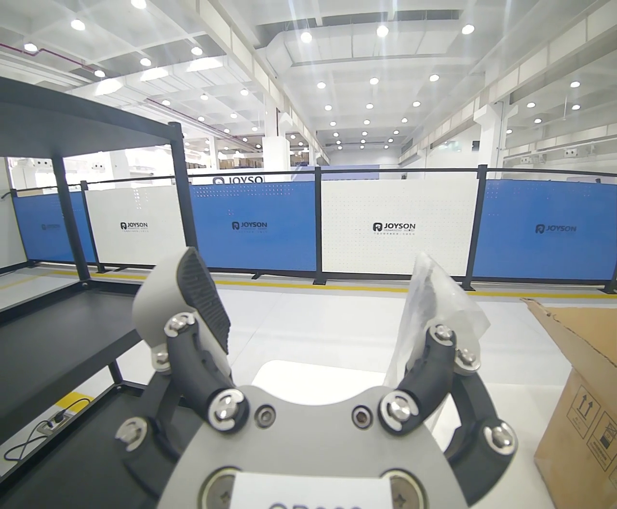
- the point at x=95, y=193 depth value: 8.4 feet
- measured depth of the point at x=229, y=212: 7.9 feet
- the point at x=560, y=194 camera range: 6.2 feet
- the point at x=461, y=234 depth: 7.0 feet
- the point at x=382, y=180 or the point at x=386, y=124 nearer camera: the point at x=382, y=180
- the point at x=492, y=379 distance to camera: 3.8 feet
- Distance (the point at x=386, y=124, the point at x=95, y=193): 22.5 feet
